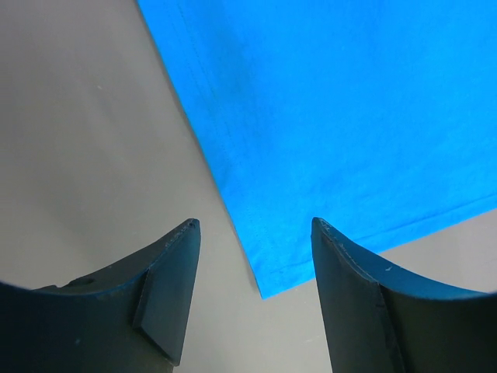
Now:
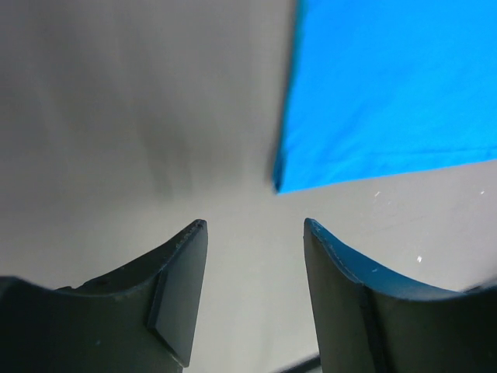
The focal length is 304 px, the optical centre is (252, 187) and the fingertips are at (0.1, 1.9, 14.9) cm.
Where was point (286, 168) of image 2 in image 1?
[261, 278]
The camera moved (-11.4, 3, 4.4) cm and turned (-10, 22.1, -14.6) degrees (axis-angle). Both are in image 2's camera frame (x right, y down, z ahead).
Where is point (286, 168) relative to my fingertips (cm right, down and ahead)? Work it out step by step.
Same point in image 1: (261, 278)
Lens distortion: small
With the camera's turn undone = (261, 278) rotated by (10, -22.1, 14.6) degrees = (124, 211)
Shift in x = 124 − 286 = -162 px
Pixels from centre = 124 − 252 = -128 px
Depth = (focal length × move right − pixels from centre × move ahead) ÷ shift = (304 × (-11.4) − (-128) × 4.4) ÷ (-162) = (-3465.6 − (-563.2)) ÷ (-162) = -2902.4 ÷ (-162) = 17.9 cm
Right of the camera = (x − centre x) × depth ÷ focal length = (286 − 252) × 17.9 ÷ 304 = 2.0 cm
Down from the camera = (y − centre y) × depth ÷ focal length = (168 − 187) × 17.9 ÷ 304 = -1.1 cm
From the fingertips = (right, down, depth) − fingertips = (2.0, -1.1, 17.9) − (0.1, 1.9, 14.9) = (1.9, -3.0, 3.0) cm
Between the fingers? no
